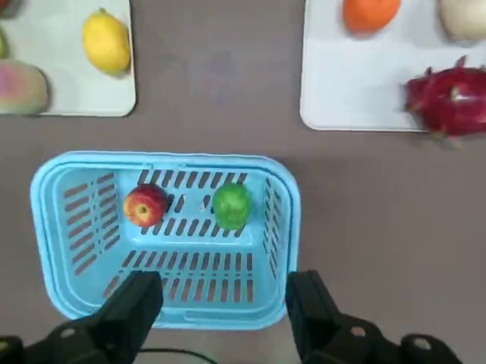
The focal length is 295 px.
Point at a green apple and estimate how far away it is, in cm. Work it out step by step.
Pixel: (232, 206)
Edge pixels: (232, 183), (232, 230)
Apparent span = 230 - 183 = 47 px
Actual span ≈ 7.6 cm
Depth = focal length · actual span / apparent span = 295 · 7.6 / 47 = 47.7 cm
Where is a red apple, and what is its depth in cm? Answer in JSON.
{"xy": [146, 206], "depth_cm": 47.1}
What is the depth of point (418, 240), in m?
0.55
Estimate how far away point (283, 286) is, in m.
0.38
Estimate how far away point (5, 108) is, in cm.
43.2
